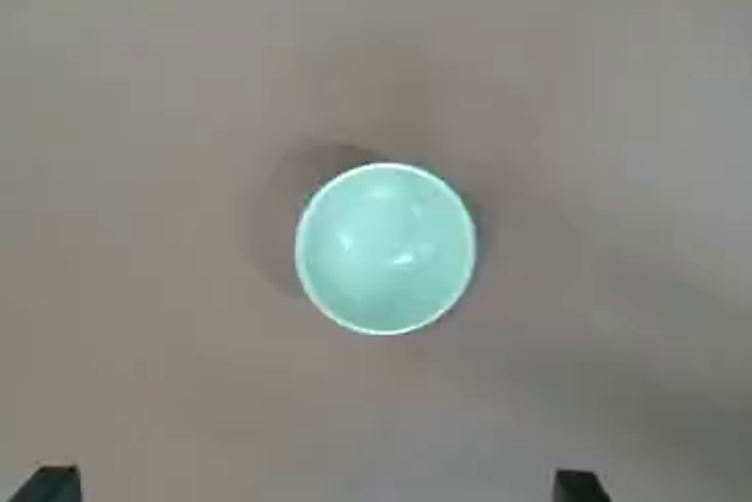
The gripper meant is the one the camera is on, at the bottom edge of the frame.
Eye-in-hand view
Please find the distance between the small green bowl at (385, 251) and the gripper's fingertips. Report lengths in millimeters.
432
